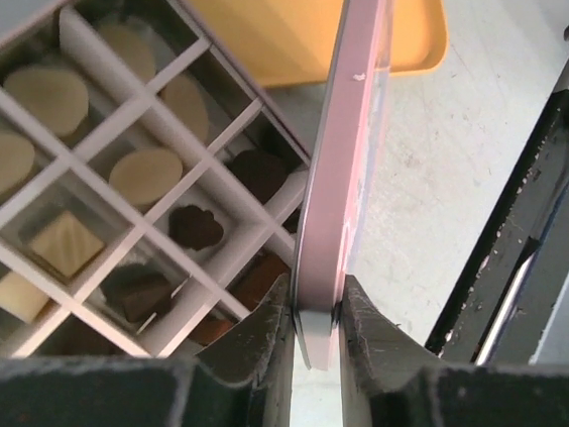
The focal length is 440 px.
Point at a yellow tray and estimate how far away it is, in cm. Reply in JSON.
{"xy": [274, 22], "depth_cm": 29.1}
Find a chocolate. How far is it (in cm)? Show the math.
Position in the image: (194, 226)
Opposite edges: (168, 227), (222, 227)
Size in the image = 222 - 168 = 54 px
True size ~ 2.9 cm
Distance = focal length * true size / size in the image = 440 * 2.9 / 54 = 23.6 cm
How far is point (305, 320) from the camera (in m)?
0.120
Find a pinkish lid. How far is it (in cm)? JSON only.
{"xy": [348, 142], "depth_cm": 11.7}
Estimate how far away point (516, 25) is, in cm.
42.9
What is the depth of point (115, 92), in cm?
21.4
